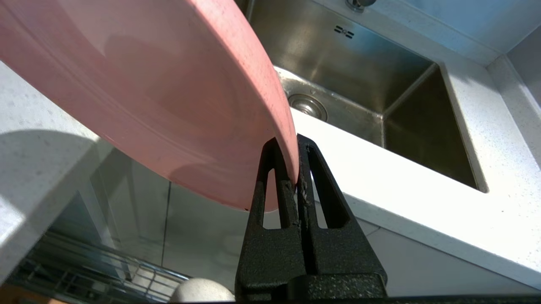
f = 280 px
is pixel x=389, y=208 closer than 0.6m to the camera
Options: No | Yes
Yes
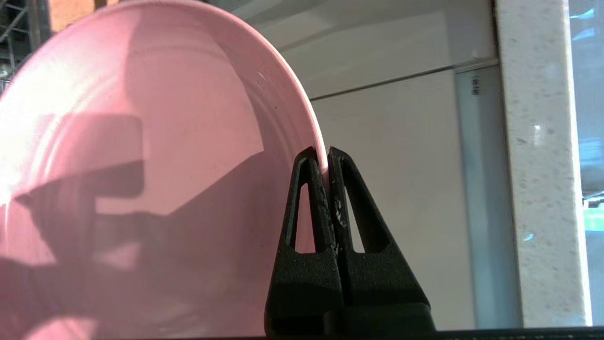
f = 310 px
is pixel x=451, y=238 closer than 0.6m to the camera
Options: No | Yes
Yes
